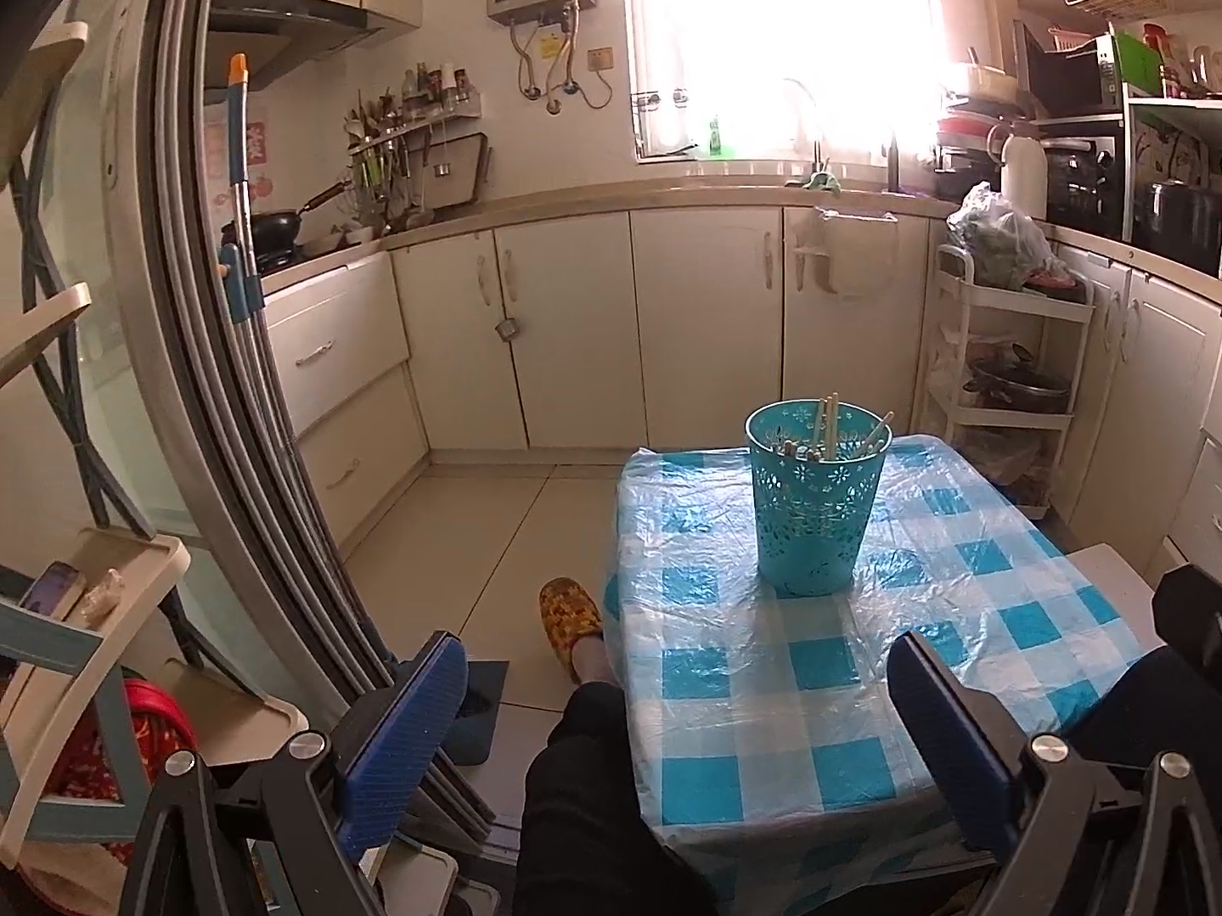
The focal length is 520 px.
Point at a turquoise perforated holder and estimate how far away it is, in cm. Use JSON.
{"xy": [816, 498], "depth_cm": 42.2}
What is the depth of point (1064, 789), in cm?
5.2
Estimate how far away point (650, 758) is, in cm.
34.9
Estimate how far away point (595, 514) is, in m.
1.369
